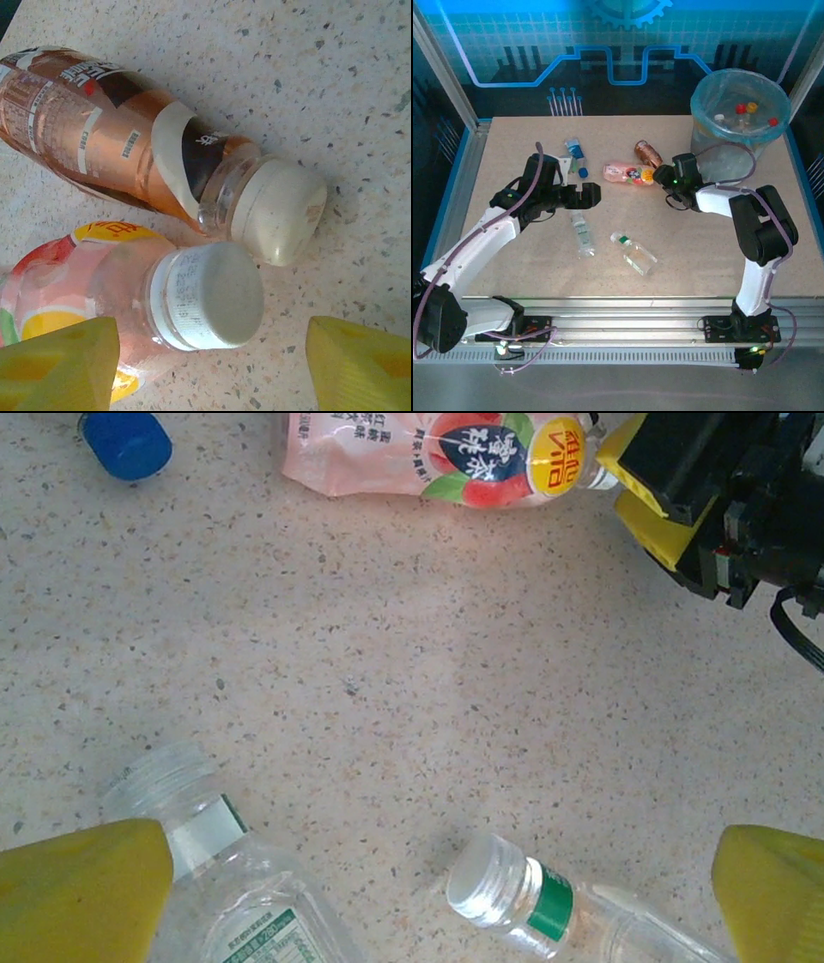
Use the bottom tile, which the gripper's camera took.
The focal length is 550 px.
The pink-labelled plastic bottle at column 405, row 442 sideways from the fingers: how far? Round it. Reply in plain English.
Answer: I'd say 2 cm left.
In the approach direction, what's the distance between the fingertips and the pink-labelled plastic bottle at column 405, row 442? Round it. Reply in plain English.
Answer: Roughly 23 cm ahead of the tips.
